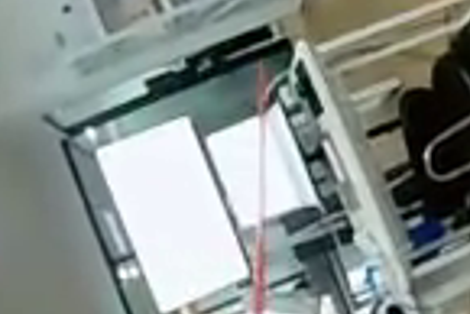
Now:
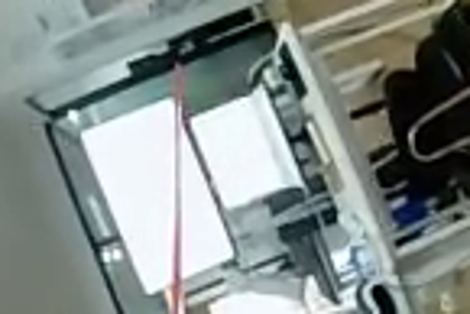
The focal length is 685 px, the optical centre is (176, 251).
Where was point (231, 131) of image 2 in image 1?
[247, 149]
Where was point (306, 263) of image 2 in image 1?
[322, 282]
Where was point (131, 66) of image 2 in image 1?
[148, 83]
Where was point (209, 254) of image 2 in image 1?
[224, 272]
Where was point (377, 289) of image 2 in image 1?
[392, 309]
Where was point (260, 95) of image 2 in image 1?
[277, 113]
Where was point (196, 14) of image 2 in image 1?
[213, 31]
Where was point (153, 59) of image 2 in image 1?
[171, 77]
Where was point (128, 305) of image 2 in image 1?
out of view
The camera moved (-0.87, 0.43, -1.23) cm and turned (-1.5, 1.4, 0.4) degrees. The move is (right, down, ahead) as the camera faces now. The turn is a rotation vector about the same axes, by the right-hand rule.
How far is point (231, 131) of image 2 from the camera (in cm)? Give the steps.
In image 1: (247, 149)
Lens distortion: small
Without the rotation = (247, 149) rotated by (1.5, -1.4, -0.4) degrees = (230, 130)
Shift in x = 230 - 231 = -1 px, too small to triangulate
Depth ~ 237.5 cm
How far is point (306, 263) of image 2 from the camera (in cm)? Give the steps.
In image 1: (322, 282)
Lens distortion: small
Without the rotation = (322, 282) rotated by (1.5, -1.4, -0.4) degrees = (305, 263)
Shift in x = 305 - 306 = -1 px, too small to triangulate
Depth ~ 349.8 cm
